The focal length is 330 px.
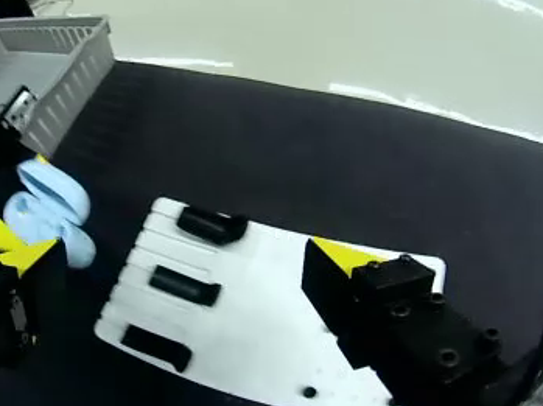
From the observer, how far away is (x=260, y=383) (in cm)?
25.4

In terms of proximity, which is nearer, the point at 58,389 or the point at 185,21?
the point at 58,389

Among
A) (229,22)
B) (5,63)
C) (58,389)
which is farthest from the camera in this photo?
(229,22)

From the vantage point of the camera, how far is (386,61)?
1.49 m

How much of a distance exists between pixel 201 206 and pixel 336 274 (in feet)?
0.81

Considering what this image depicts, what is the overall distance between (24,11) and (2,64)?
1.60m

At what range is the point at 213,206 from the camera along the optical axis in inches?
12.83

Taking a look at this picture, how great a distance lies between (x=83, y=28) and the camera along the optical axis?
1.244ft

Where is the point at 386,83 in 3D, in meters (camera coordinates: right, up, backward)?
(0.567, 0.527, -1.424)

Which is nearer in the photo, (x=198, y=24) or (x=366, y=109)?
(x=366, y=109)

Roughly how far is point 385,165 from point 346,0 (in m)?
1.84

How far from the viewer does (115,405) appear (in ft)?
0.79

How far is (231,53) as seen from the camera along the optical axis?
1.53 metres

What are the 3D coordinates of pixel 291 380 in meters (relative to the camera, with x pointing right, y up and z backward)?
(0.025, -0.154, -0.255)

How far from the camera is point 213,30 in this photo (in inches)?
63.84

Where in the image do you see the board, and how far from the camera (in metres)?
(254, 335), 0.271 metres

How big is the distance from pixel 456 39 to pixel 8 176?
2.12 meters

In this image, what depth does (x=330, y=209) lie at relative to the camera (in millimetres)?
325
